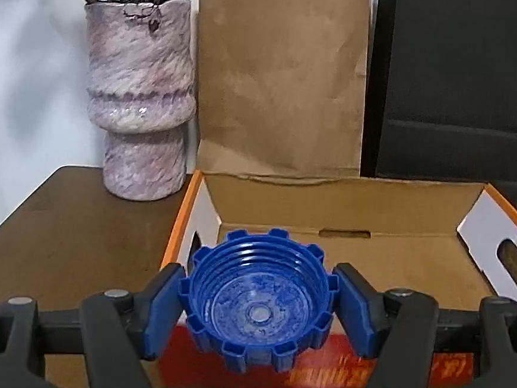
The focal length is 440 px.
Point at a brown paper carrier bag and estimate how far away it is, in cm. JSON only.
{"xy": [281, 50], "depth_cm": 50.9}
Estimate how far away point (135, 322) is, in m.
0.104
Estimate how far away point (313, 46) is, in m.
0.502
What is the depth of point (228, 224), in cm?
48.8
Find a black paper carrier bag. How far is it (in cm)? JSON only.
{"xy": [478, 45], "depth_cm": 44.1}
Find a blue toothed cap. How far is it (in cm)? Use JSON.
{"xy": [257, 297], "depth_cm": 14.4}
